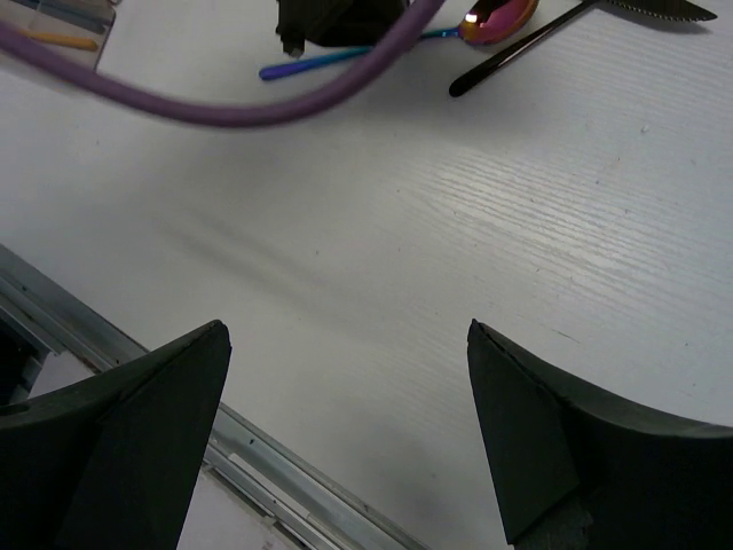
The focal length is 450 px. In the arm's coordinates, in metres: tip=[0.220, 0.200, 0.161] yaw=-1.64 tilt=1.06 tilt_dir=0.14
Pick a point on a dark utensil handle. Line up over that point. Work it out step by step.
Dark utensil handle: at (482, 71)
Where the gripper would land: (436, 338)
Error right in the picture ≈ 0.033 m
Error up in the picture ≈ 0.173 m
Picture right, in the arm's axes = (cos(yaw), sin(yaw)) = (cos(-1.64), sin(-1.64)) = (-0.069, -0.998)
Picture up, in the arm's axes = (-sin(yaw), cos(yaw)) = (0.998, -0.069)
Move = error right × picture right + error up × picture up = 0.033 × (-0.069, -0.998) + 0.173 × (0.998, -0.069) = (0.170, -0.045) m
Target = tip + move = (0.220, 0.200) + (0.170, -0.045) = (0.390, 0.155) m
Length of the move = √(0.170² + (-0.045)²) = 0.176 m
Lined up before the move (within 0.02 m)? 0.176 ≥ 0.02, so no
